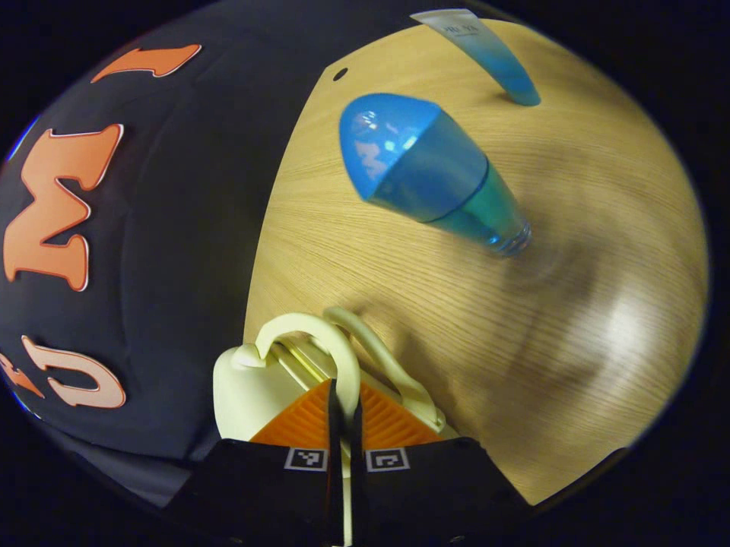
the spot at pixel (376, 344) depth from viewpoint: 14.4 centimetres
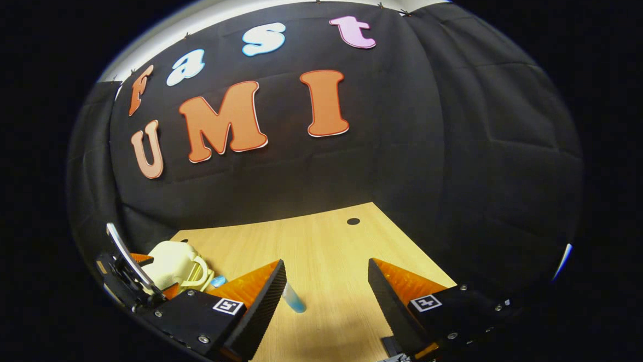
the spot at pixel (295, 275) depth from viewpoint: 41.8 centimetres
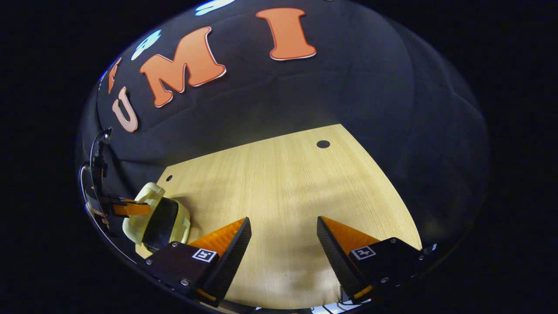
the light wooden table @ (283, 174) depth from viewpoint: 45.8 centimetres
